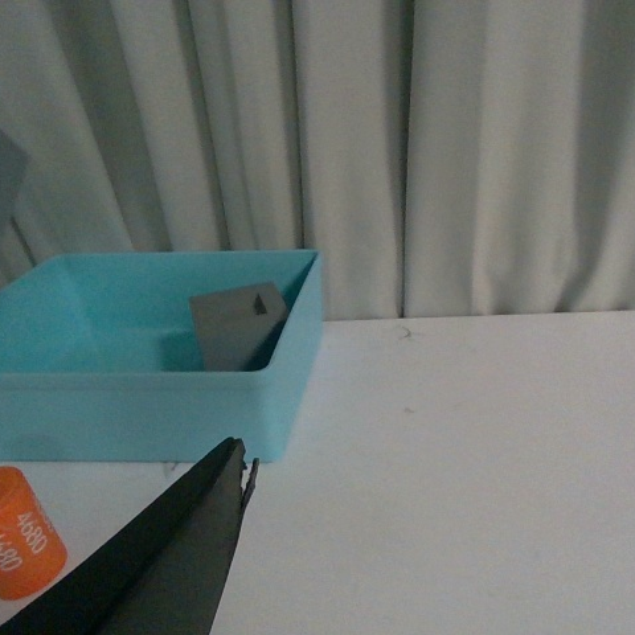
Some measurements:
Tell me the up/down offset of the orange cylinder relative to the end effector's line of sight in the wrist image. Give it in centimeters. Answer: 22.6 down
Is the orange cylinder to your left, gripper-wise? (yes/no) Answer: yes
